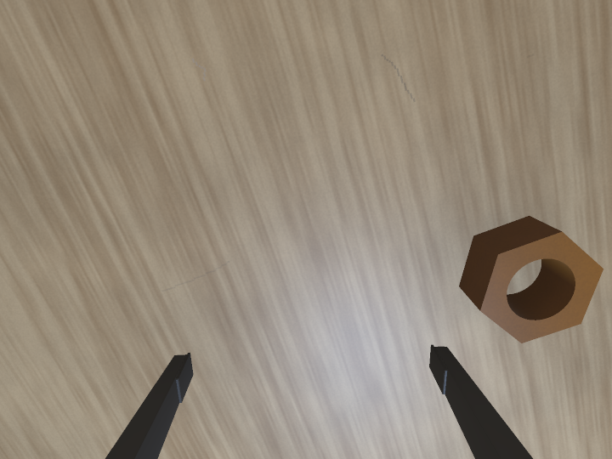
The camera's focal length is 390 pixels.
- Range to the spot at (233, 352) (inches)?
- 6.6 in
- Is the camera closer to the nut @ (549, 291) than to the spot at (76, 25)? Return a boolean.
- false
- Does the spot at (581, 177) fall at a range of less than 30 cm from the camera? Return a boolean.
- true
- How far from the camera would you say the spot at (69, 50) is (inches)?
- 5.2 in
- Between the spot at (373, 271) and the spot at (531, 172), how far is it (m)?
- 0.070 m
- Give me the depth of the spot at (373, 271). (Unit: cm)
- 15.8 cm
